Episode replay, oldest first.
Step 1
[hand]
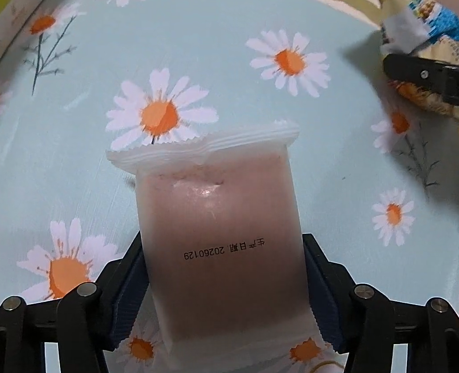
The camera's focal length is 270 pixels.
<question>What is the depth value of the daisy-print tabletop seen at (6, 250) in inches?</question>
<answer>Maybe 4.7 inches.</answer>
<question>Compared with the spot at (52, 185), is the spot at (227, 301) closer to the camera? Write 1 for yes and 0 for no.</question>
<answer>1</answer>
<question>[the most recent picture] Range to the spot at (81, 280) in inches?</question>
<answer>5.0 inches from the camera.</answer>
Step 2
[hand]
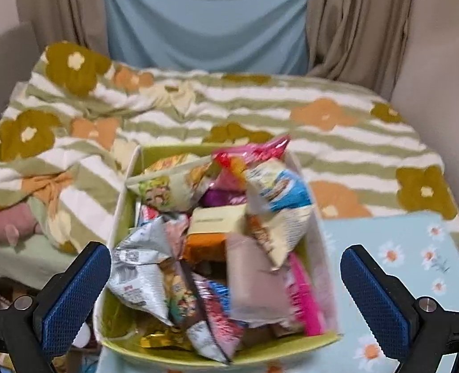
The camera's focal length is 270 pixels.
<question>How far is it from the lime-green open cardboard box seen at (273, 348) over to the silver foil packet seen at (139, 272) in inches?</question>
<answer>Just about 6.1 inches.</answer>
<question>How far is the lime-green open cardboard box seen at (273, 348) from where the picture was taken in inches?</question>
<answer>Somewhere near 9.7 inches.</answer>
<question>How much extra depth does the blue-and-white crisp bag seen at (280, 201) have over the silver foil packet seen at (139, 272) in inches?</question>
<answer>The blue-and-white crisp bag seen at (280, 201) is 1.5 inches farther back.</answer>
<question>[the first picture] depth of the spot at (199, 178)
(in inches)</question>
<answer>4.4 inches.</answer>
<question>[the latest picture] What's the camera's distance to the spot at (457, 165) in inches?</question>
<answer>The camera is 36.7 inches from the spot at (457, 165).</answer>
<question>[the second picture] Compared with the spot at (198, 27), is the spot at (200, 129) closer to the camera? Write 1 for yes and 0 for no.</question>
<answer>1</answer>
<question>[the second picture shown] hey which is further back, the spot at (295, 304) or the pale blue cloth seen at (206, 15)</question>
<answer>That would be the pale blue cloth seen at (206, 15).</answer>
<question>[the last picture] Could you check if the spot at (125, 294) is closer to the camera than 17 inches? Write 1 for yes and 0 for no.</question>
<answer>1</answer>
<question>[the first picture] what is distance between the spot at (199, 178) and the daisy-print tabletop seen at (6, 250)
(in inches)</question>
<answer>Approximately 5.0 inches.</answer>
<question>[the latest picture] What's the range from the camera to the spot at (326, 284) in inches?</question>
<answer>The camera is 11.4 inches from the spot at (326, 284).</answer>
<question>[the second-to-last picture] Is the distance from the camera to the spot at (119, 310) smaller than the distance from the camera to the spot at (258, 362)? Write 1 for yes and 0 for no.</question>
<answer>1</answer>
